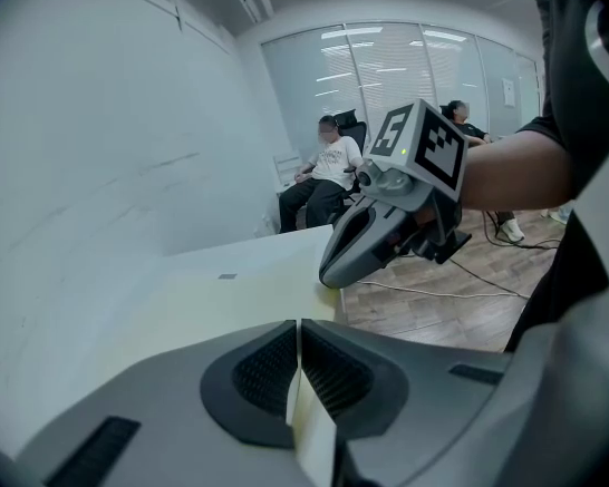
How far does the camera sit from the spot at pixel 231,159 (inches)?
43 inches
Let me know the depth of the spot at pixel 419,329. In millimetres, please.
782 millimetres
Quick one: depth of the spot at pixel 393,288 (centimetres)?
105 centimetres
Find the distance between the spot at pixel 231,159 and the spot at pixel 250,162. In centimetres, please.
37 centimetres
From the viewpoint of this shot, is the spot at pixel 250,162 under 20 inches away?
No
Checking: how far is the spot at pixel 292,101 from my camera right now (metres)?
1.78 metres
